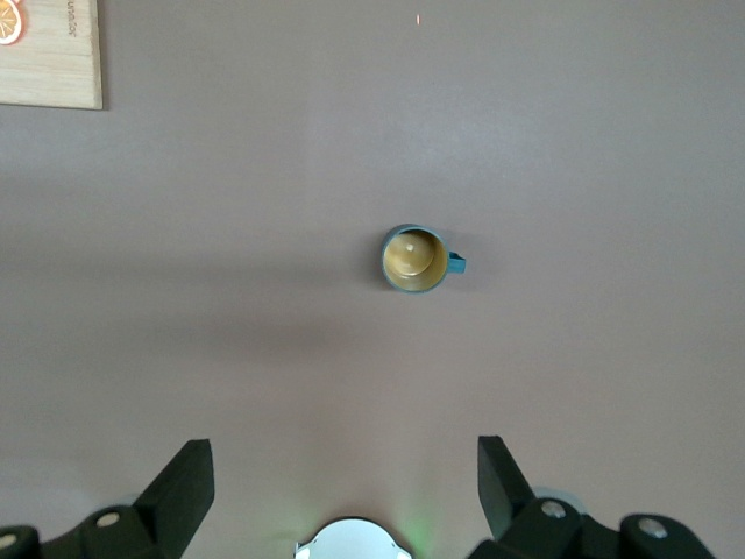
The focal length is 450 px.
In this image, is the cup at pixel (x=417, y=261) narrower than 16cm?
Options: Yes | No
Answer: Yes
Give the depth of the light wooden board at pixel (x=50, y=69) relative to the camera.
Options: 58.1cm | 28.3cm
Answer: 58.1cm
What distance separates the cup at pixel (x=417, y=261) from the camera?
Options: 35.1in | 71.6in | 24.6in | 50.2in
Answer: 24.6in
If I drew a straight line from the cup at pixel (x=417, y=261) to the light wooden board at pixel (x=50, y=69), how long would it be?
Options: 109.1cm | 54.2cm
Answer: 54.2cm
